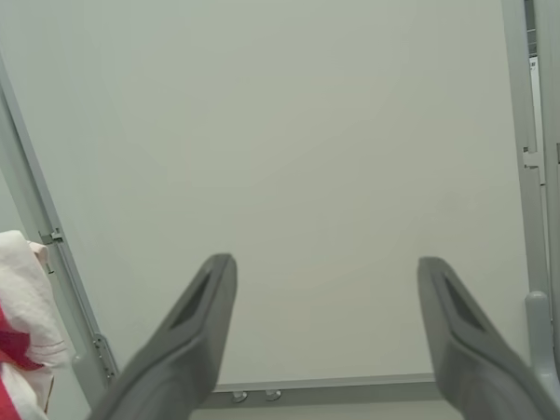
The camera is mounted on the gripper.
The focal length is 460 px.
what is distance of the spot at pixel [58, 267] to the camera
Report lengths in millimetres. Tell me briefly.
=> The depth of the spot at pixel [58, 267] is 977 millimetres.
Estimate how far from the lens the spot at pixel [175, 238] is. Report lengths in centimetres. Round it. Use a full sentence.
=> The camera sees the spot at pixel [175, 238] at a depth of 98 centimetres.
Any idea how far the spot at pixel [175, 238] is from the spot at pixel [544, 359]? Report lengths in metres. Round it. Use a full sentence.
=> The vector from the spot at pixel [175, 238] to the spot at pixel [544, 359] has a length of 0.76 metres.
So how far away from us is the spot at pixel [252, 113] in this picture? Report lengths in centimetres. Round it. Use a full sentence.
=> Along the camera's viewing axis, the spot at pixel [252, 113] is 86 centimetres out.
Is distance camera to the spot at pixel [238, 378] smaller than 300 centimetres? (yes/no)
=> yes
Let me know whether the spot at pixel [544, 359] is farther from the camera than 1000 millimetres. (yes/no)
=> no
